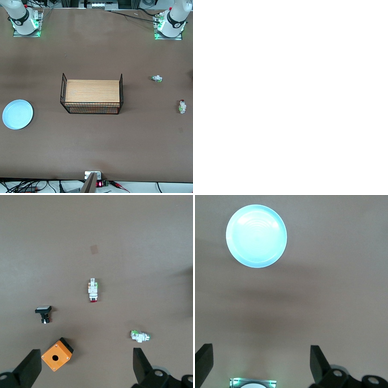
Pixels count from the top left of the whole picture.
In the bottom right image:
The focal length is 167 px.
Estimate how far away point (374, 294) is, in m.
0.598
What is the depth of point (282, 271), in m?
0.560
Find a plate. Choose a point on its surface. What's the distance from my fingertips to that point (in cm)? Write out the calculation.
Where the fingertips would meet: pixel (263, 349), depth ≈ 16.4 cm
Plate: pixel (256, 236), depth ≈ 51.9 cm
Forward = object depth - fingertip depth = 51.9 - 16.4 = 35.5 cm
Right of the fingertips ≈ -4.4 cm
Down from the fingertips ≈ -22.4 cm
Total distance = √(forward² + right² + down²) = √(35.5² + (-4.4)² + (-22.4)²) = 42.2 cm
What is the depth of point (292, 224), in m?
0.515
